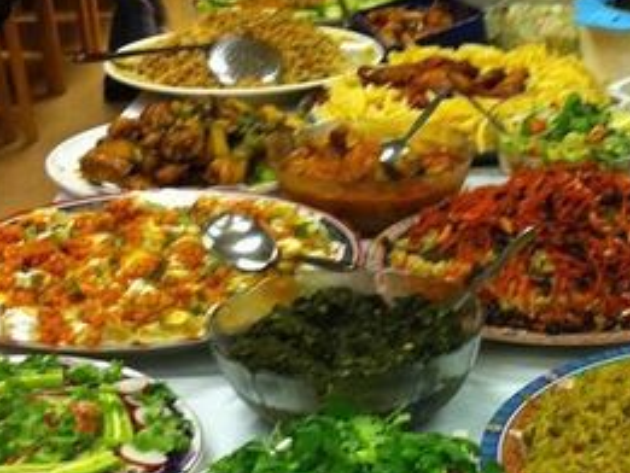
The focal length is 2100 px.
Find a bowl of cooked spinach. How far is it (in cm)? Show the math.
Location: (346, 343)
Opposite edges: (211, 343), (479, 341)
Size in the image = sqrt((479 - 211)^2 + (343 - 341)^2) = 268 px
Real size ≈ 21.0 cm
Distance = focal length * real size / size in the image = 2100 * 21.0 / 268 = 164.6 cm
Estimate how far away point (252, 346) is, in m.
1.65
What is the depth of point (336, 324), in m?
1.70
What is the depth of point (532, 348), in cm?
181.2
